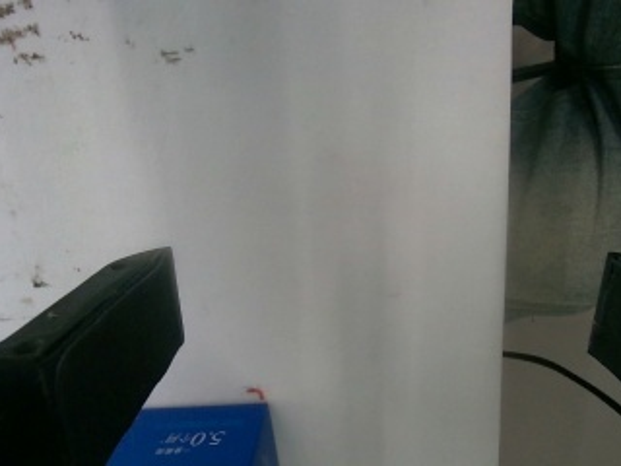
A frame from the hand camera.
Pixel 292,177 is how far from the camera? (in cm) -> 21.6
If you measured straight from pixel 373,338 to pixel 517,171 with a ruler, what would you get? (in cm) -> 19.8
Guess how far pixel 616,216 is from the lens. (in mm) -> 299
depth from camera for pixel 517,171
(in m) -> 0.333
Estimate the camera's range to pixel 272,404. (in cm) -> 25.4
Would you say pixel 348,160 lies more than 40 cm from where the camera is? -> no
